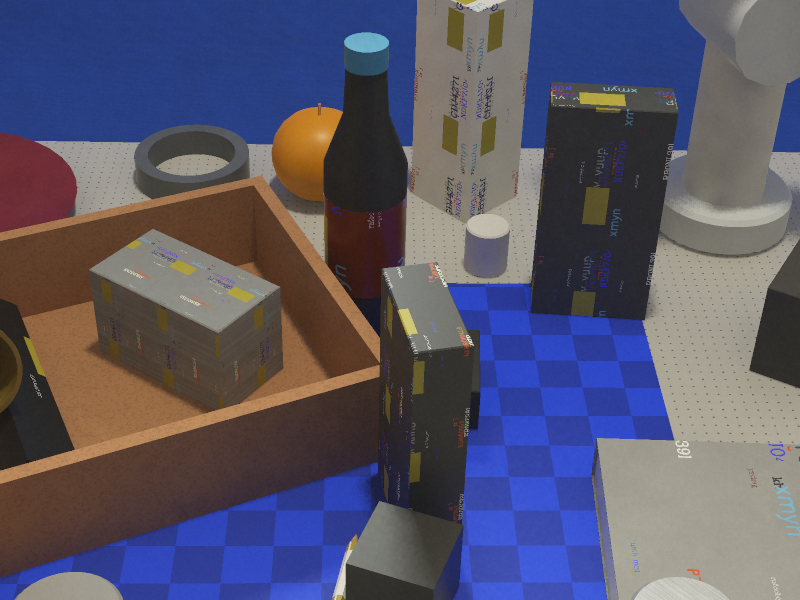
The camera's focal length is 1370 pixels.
Give me the range from the camera to the bottle located at column 365, row 180. [centimeters]
The depth is 94.3 cm.
Which is farther from the spot the photo was taken from, pixel column 528, row 142 or the box located at column 601, row 198?
Pixel column 528, row 142 is further away.
Tell me the distance from the viewpoint to pixel column 184, row 98. [centimeters]
It's roughly 133.7 cm from the lens.
distance from camera to pixel column 180, row 246? [centimeters]
Pixel column 180, row 246 sits about 98.5 cm away.
Depth reading at pixel column 408, row 391? [centimeters]
About 77.7 cm from the camera.
